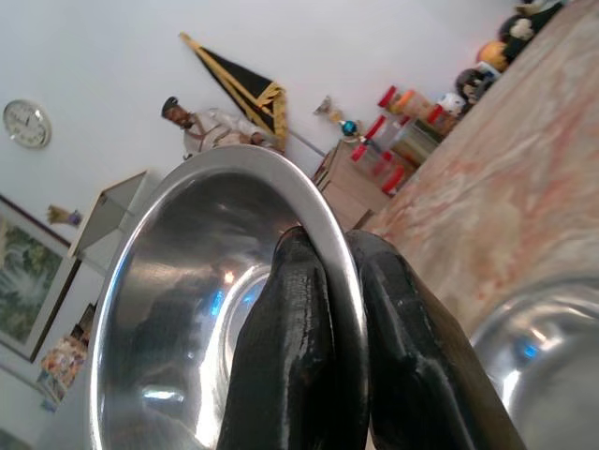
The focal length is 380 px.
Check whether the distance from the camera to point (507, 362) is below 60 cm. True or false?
true
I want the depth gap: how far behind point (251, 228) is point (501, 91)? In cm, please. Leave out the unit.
55.8
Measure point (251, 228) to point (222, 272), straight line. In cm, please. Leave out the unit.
2.8
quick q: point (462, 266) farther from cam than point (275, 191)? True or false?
true
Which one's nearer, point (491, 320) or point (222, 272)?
point (222, 272)
